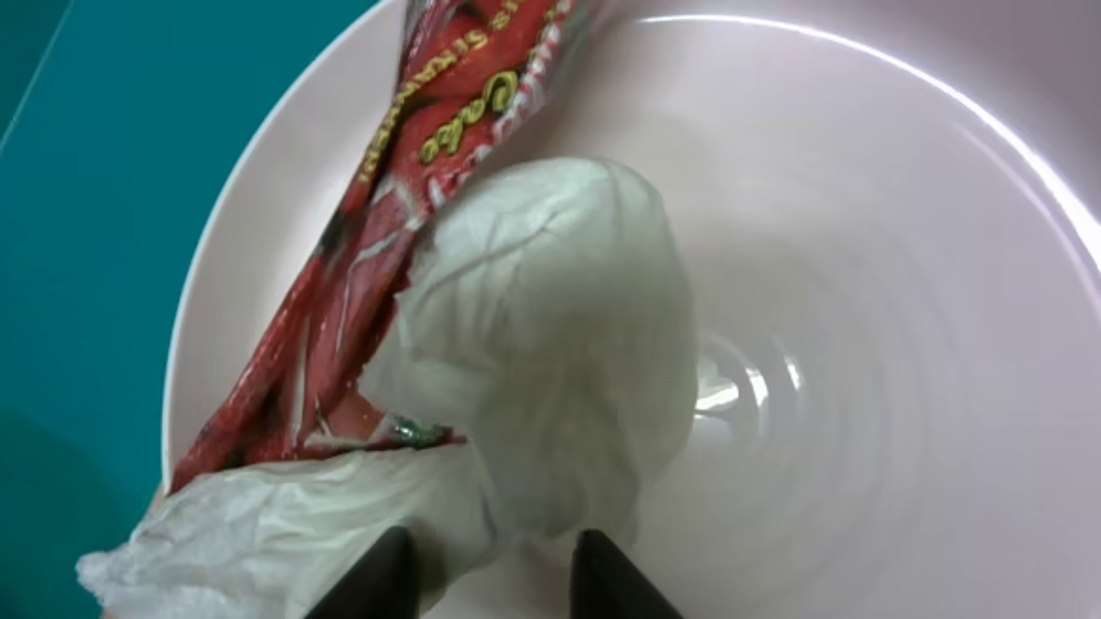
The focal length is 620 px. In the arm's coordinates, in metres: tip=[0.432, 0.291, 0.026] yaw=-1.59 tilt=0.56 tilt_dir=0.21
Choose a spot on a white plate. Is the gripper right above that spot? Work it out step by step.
White plate: pixel (871, 538)
Where the gripper would land: (490, 561)
Gap right in the picture ≈ 0.065 m
Gap up in the picture ≈ 0.000 m
Picture right, in the arm's axes = (cos(yaw), sin(yaw)) = (cos(-1.59), sin(-1.59)) = (-0.019, -1.000)
Picture up, in the arm's axes = (-sin(yaw), cos(yaw)) = (1.000, -0.019)
Move = gap right × picture right + gap up × picture up = 0.065 × (-0.019, -1.000) + 0.000 × (1.000, -0.019) = (-0.001, -0.065) m
New position = tip + move = (0.432, 0.291) + (-0.001, -0.065) = (0.431, 0.226) m
Distance to move = √((-0.001)² + (-0.065)²) = 0.065 m
Lined up (within 0.02 m)? 0.065 ≥ 0.02, so no
